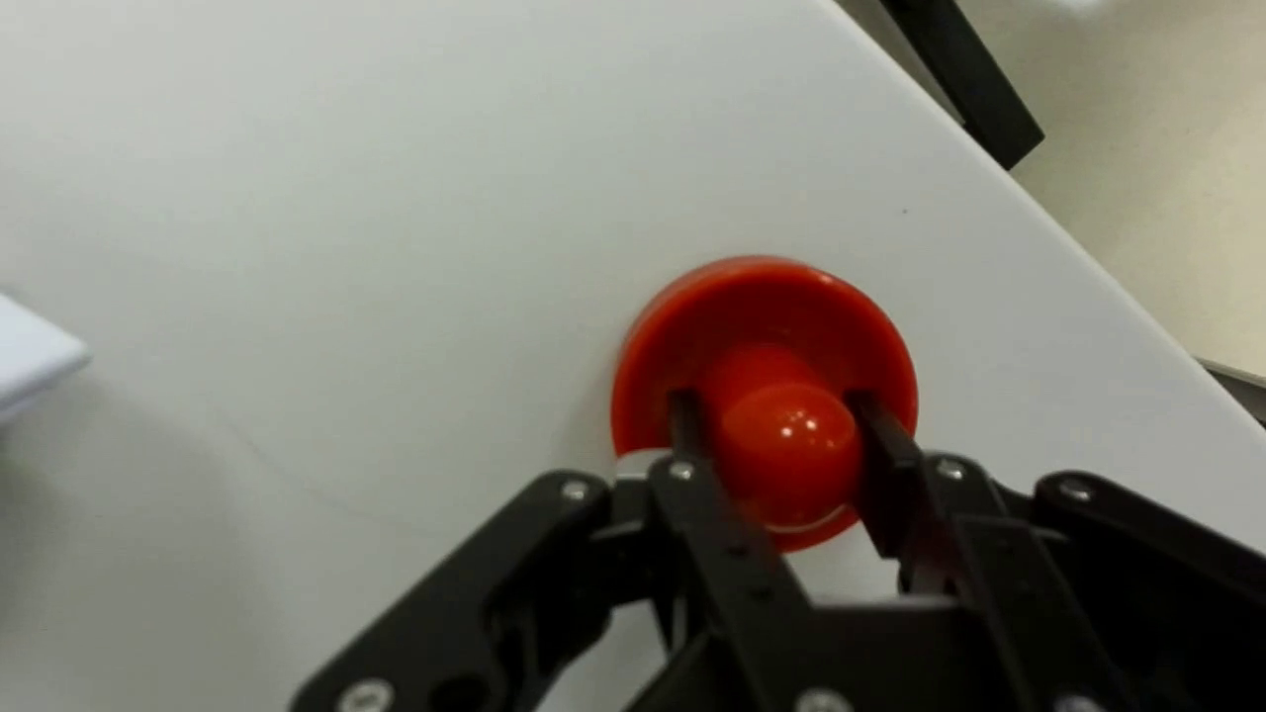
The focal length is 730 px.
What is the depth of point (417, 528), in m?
0.201
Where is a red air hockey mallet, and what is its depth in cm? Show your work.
Location: (763, 334)
Edges: (639, 315), (862, 444)
Apparent size = sqrt((862 - 639)**2 + (444 - 315)**2) = 258 px
Real size ~ 6.0 cm
Distance = focal length * real size / apparent size = 730 * 6.0 / 258 = 17.0 cm
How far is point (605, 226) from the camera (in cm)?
18.4
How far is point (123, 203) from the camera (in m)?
0.172
